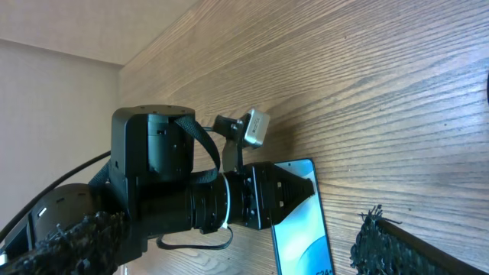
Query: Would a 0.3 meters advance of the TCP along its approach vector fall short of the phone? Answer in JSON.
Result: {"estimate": false}
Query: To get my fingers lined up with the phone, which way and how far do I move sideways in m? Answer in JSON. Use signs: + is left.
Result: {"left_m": -0.071}
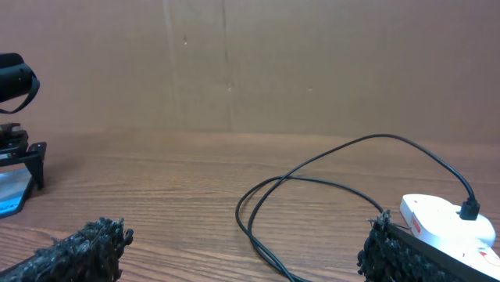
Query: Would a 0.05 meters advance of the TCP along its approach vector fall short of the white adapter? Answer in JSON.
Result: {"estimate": true}
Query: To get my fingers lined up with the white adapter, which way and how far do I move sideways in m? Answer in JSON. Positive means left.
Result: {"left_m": -0.214}
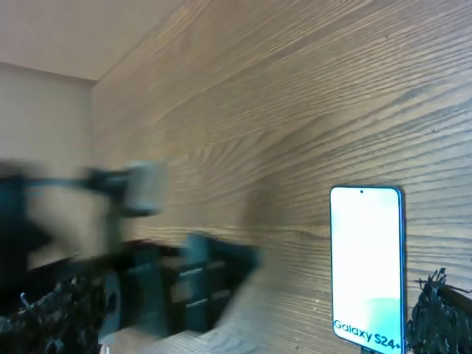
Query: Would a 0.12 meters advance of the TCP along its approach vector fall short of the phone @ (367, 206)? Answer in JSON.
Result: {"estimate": true}
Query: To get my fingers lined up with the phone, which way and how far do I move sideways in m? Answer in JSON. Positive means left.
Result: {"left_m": -0.098}
